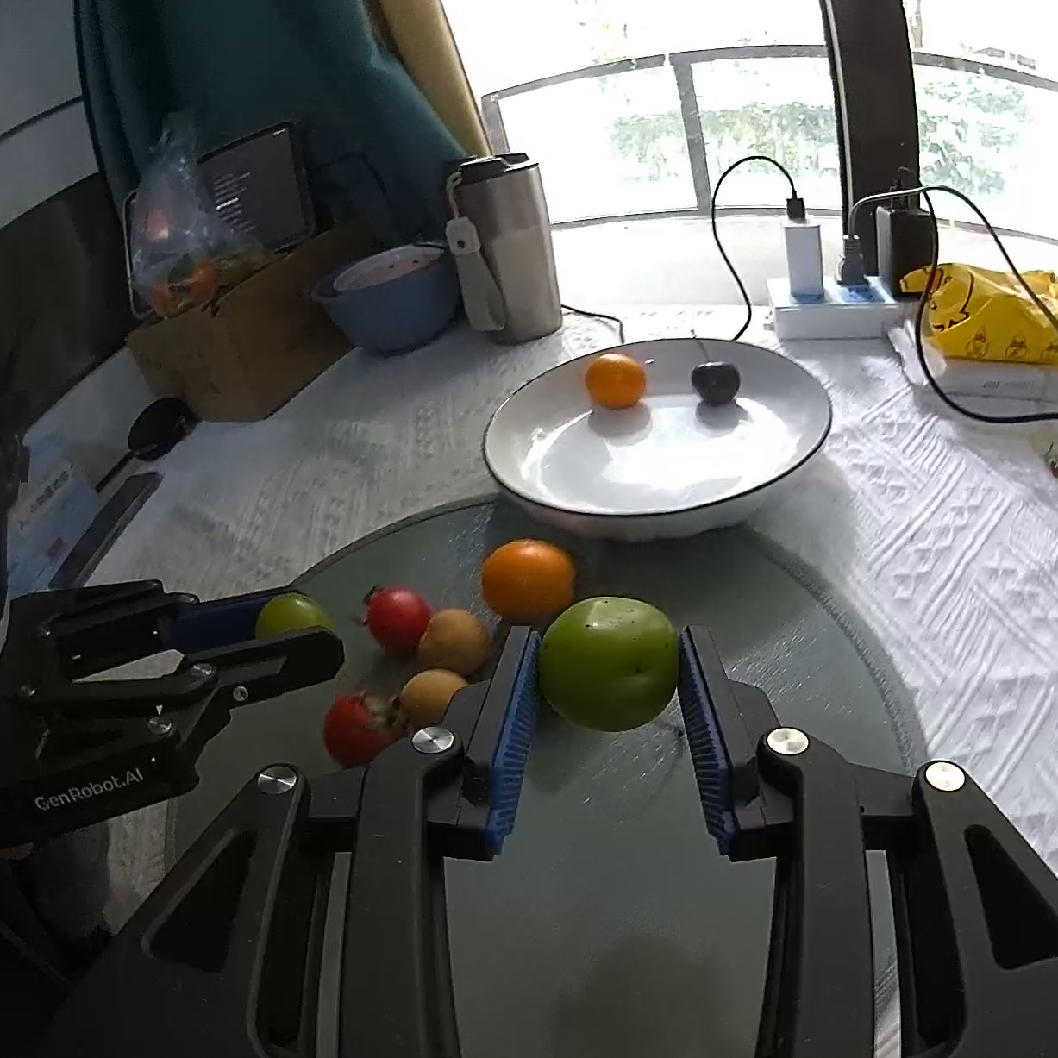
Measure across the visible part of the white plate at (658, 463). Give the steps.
Physical size ≈ 16.8 cm
Edge pixels: (483, 454), (830, 424)
Size in pixels = √((830 − 483)² + (454 − 424)²) = 348 px
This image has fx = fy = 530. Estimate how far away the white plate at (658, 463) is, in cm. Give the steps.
Depth = focal length × physical size / size in pixels = 530 × 16.8 / 348 = 25.6 cm
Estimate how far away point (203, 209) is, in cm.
36.5
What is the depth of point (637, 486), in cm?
25.7
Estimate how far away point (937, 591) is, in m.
0.18
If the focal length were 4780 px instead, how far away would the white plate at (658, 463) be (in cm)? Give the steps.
Depth = focal length × physical size / size in pixels = 4780 × 16.8 / 348 = 230.8 cm
